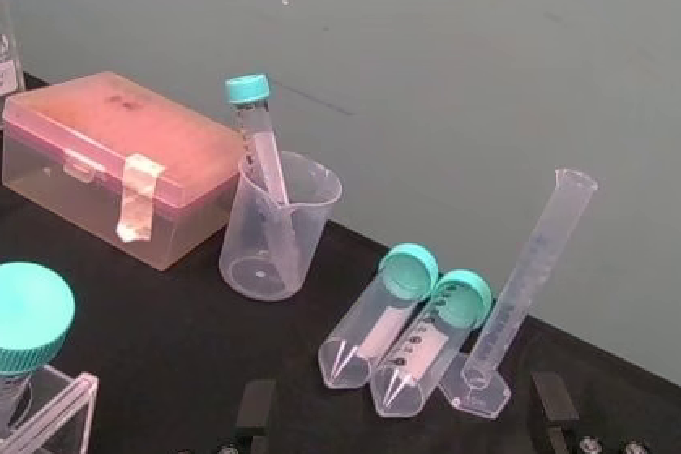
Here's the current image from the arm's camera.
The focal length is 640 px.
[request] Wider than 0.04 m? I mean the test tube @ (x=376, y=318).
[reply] no
